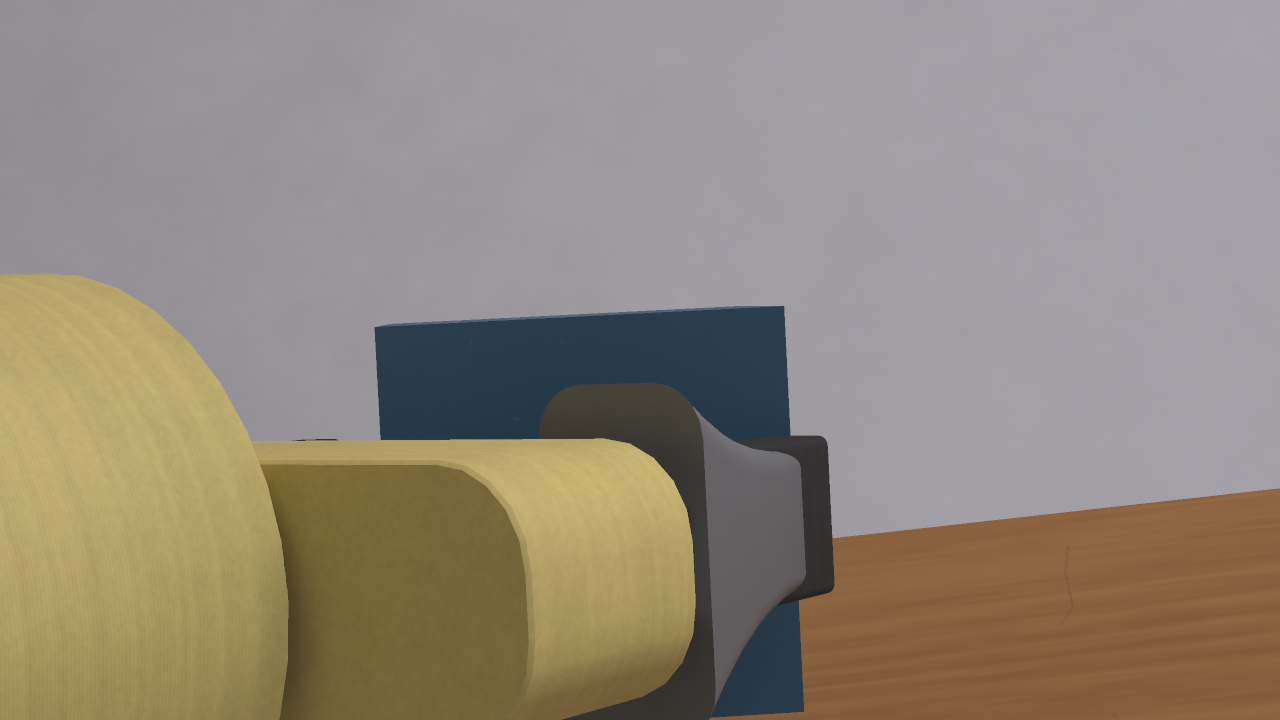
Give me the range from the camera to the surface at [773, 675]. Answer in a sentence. The camera is 0.313 meters from the surface at [773, 675].
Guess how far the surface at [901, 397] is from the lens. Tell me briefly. Approximately 1.231 meters.
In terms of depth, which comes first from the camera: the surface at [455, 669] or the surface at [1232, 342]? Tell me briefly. Should be the surface at [455, 669].
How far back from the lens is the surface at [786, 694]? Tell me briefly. Depth: 0.314 meters.
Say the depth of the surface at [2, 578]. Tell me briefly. 0.213 meters, roughly.
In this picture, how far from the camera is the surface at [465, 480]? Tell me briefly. 0.230 meters or so.
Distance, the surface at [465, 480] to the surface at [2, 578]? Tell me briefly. approx 0.045 meters
